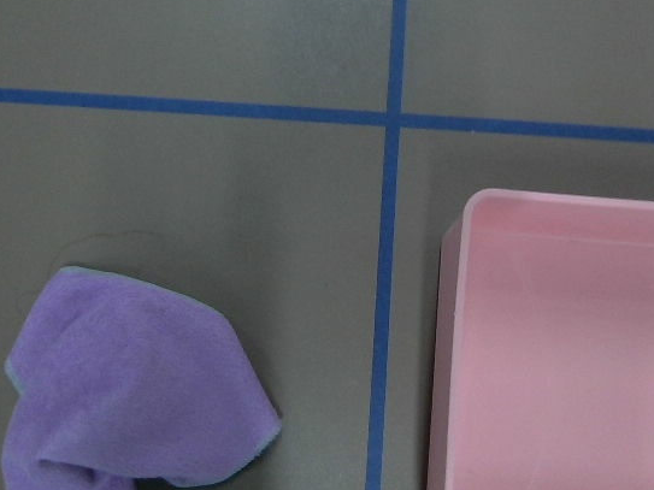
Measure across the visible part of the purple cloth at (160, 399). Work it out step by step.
True size ≈ 14.4 cm
Edge pixels: (19, 399), (266, 399)
Size in pixels = 266 - 19 = 247 px
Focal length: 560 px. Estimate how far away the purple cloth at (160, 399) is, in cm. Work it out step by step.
Depth = focal length * true size / size in pixels = 560 * 14.4 / 247 = 32.6 cm
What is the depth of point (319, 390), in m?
0.374
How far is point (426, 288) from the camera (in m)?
0.380
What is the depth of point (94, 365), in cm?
32.7
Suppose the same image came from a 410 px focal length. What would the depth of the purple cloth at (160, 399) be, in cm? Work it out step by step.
Depth = focal length * true size / size in pixels = 410 * 14.4 / 247 = 23.9 cm
